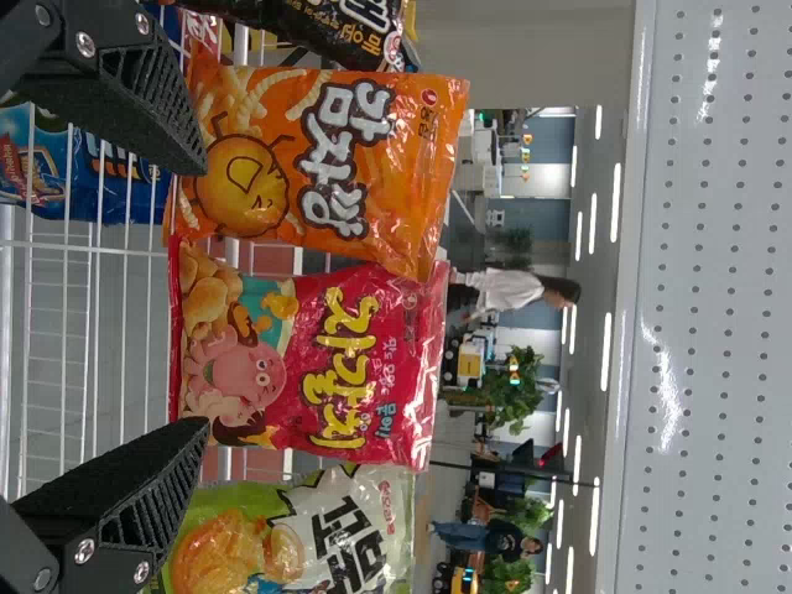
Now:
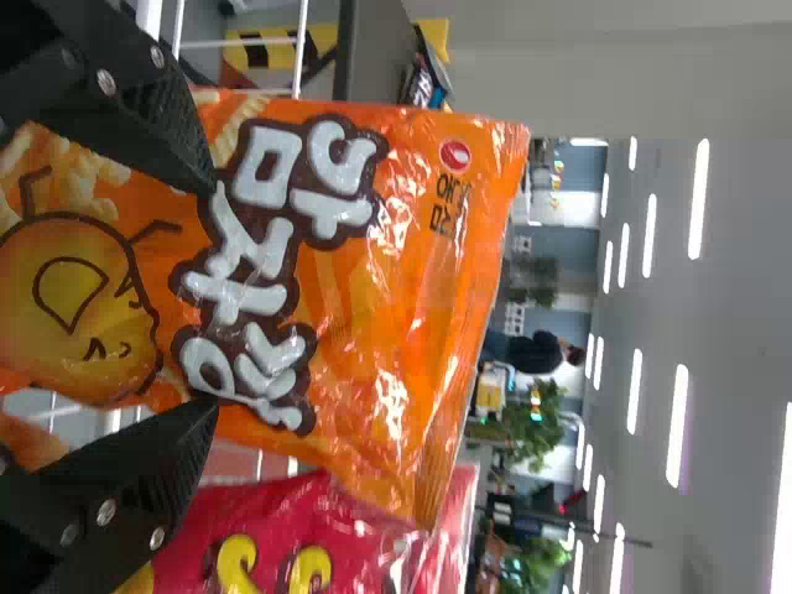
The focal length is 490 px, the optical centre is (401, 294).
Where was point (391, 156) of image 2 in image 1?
[397, 99]
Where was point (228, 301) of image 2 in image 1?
[322, 173]
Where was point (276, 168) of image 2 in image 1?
[341, 107]
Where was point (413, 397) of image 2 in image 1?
[415, 217]
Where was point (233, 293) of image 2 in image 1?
[324, 170]
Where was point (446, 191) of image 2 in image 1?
[425, 116]
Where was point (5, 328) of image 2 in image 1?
[209, 192]
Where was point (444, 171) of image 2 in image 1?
[424, 105]
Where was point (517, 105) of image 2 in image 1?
[481, 80]
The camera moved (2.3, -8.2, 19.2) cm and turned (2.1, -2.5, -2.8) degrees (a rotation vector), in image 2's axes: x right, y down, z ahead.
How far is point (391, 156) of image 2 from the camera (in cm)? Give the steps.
Match in image 1: (397, 99)
Lens distortion: small
With the camera's turn undone = (397, 99) rotated by (-2.1, 2.5, 2.8) degrees = (427, 120)
Disparity in x = 427 - 391 = 36 px
Pixels from centre = 427 - 401 = 26 px
Depth = (focal length * move right - pixels from centre * move ahead) / disparity = (490 * 2.3 - 26 * 19.2) / 36 = (1127 - 499.2) / 36 = 627.8 / 36 = 17.4 cm
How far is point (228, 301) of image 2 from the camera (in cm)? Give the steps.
Match in image 1: (322, 173)
Lens distortion: small
With the camera's turn undone = (322, 173) rotated by (-2.1, 2.5, 2.8) degrees = (350, 189)
Disparity in x = 350 - 228 = 122 px
Pixels from centre = 350 - 401 = -51 px
Depth = (focal length * move right - pixels from centre * move ahead) / disparity = (490 * 2.3 - (-51) * 19.2) / 122 = (1127 - (-979.2)) / 122 = 2106.2 / 122 = 17.3 cm
